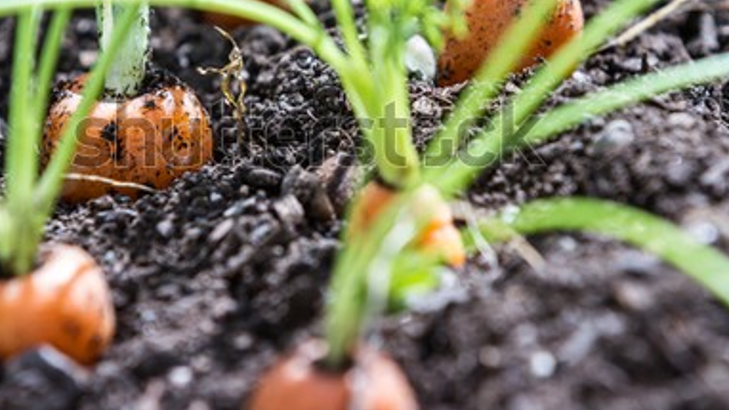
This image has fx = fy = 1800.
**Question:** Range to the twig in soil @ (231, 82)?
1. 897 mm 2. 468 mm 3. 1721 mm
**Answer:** 2.

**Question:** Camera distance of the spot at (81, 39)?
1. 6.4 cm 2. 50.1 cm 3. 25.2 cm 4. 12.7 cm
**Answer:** 2.

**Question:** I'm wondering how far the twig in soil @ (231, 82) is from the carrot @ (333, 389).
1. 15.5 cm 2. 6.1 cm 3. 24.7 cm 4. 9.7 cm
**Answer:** 1.

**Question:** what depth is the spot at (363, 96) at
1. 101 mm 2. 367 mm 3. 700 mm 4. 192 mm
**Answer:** 2.

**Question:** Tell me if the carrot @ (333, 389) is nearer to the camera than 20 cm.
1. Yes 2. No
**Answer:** 2.

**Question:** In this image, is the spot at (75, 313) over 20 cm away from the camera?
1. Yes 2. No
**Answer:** 1.

